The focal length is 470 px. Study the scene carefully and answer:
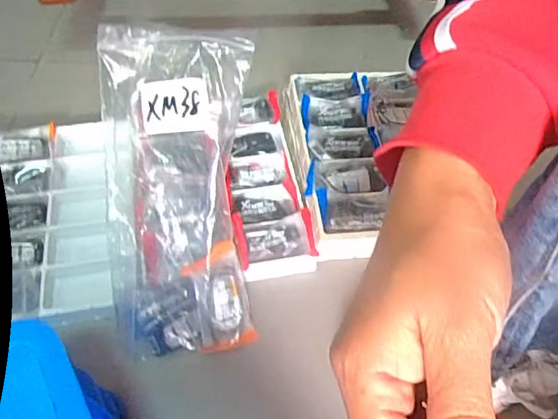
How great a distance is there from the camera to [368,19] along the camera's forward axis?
2.396ft

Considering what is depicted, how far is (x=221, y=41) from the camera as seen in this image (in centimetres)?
37.0

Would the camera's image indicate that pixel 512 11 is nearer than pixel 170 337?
Yes

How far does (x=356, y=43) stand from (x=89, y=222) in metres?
0.459

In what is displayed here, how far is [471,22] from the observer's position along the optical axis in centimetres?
18.8

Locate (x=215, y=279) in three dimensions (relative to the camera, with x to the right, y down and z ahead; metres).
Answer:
(-0.057, 0.062, 0.414)

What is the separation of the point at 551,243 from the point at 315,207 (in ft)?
0.952

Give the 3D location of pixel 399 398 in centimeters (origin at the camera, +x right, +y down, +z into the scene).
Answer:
(3.8, 6.0, 14.8)

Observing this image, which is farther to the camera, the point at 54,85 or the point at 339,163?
the point at 54,85

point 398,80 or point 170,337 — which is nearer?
point 170,337

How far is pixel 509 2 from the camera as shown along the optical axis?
0.618 ft

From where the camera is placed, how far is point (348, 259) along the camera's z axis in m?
0.494

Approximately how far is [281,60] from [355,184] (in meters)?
0.271

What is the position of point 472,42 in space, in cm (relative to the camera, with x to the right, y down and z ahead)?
(7.7, -6.6, 18.5)

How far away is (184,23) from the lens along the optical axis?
0.707 metres

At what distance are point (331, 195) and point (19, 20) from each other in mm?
739

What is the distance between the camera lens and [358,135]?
1.734 ft

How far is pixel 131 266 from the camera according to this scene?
1.391 ft

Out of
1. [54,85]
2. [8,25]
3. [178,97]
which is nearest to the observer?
[178,97]

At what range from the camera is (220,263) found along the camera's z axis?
0.416 meters

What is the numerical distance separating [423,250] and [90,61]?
1.940ft

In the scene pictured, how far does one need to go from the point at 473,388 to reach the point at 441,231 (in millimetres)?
50

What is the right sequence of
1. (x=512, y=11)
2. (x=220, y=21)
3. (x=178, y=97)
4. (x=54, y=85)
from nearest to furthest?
(x=512, y=11) → (x=178, y=97) → (x=54, y=85) → (x=220, y=21)
